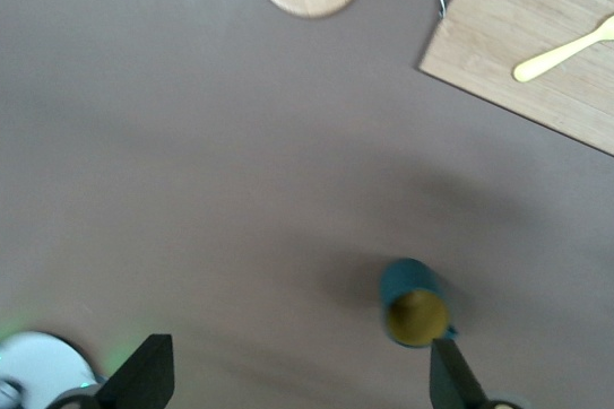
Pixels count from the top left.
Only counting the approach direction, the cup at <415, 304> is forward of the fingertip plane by 41.4 cm.
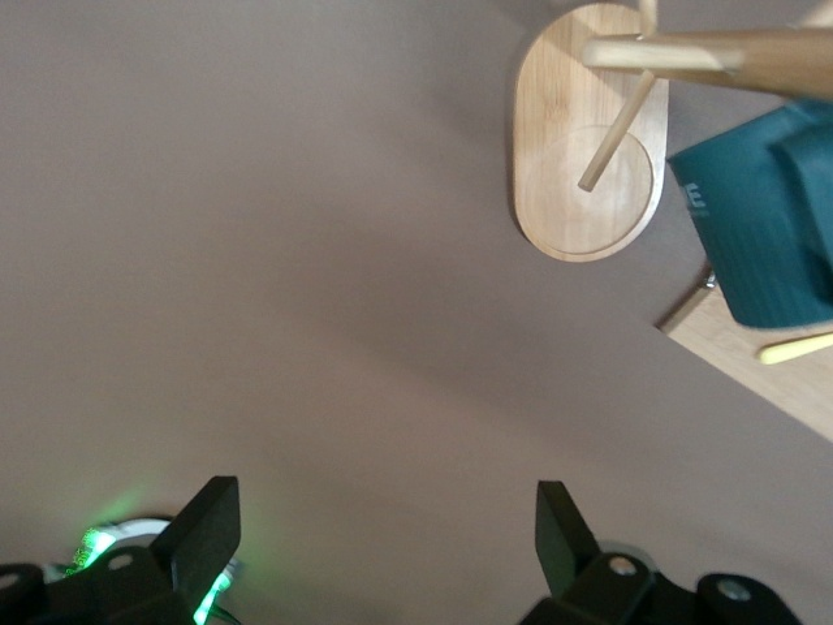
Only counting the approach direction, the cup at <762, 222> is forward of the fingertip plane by 6.3 cm.
